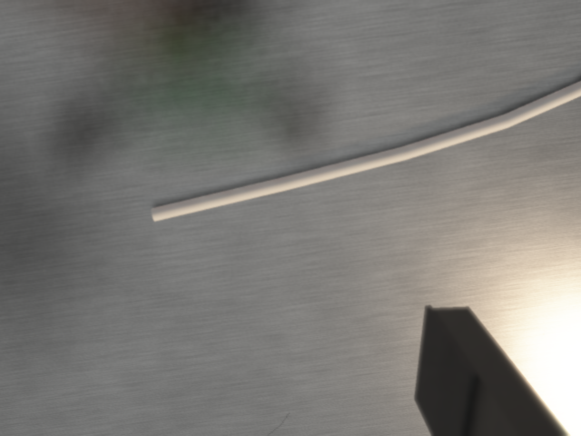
Prompt: Depth of the point at 340,414 from the viewer? Round it.
Response: 21 centimetres.

Prompt: Not the pixel distance, the real one: how far is the point at 62,381 from the point at 315,106? Round it.
Response: 13 centimetres.

Prompt: Work out how far the point at 134,300 is from the point at 340,414. Round it.
Response: 9 centimetres.

Prompt: Estimate depth: the point at 315,106. Round it.
Response: 17 centimetres.

Prompt: What's the range from the camera to the point at 62,381? Round it.
Response: 19 centimetres.

Prompt: Given 10 centimetres, is the point at 4,222 nearer the camera than that?
Response: No.

